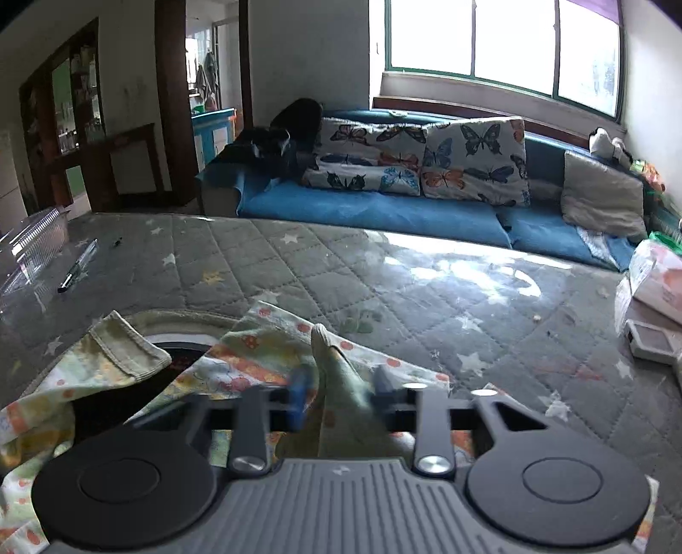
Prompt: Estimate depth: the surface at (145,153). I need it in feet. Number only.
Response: 6.9

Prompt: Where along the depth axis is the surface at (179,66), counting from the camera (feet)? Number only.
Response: 5.9

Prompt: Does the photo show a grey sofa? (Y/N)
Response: N

